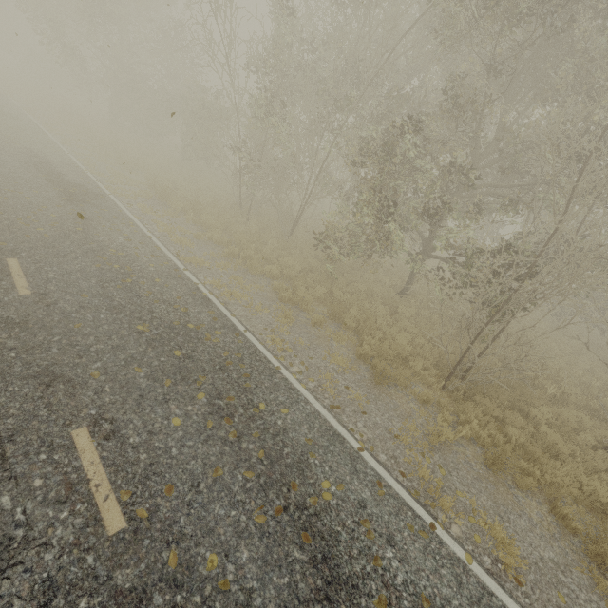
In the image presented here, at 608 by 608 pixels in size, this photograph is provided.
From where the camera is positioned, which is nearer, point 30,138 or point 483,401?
point 483,401

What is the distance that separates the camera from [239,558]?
3.50 metres

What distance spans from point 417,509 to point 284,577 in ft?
8.15

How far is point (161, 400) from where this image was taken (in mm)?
4906

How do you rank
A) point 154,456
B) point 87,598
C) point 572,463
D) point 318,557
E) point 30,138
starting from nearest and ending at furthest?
1. point 87,598
2. point 318,557
3. point 154,456
4. point 572,463
5. point 30,138

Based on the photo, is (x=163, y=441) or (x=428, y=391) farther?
(x=428, y=391)

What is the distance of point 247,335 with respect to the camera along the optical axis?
7281mm

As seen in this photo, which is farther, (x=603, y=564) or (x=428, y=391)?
(x=428, y=391)

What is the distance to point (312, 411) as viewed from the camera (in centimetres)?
589

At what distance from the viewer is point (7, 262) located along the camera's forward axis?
6.49 m

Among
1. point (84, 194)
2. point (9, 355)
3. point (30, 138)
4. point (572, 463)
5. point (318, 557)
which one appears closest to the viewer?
point (318, 557)

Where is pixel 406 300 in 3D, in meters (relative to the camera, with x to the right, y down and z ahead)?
(4.07, -0.13, 12.12)

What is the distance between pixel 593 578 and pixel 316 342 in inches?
258

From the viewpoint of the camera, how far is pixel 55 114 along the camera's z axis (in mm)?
20953

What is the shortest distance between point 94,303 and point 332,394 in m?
5.38

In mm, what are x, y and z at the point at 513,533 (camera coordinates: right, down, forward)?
(3636, 3983, 5277)

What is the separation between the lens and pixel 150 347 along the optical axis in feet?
19.1

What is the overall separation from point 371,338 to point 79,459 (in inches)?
270

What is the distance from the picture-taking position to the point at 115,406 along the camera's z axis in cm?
456

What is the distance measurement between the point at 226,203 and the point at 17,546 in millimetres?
15226

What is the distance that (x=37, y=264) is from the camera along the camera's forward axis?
677 cm

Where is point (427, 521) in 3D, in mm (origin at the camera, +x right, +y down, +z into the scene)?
(1930, 3406, 4770)

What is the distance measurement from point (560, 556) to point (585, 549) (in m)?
0.77
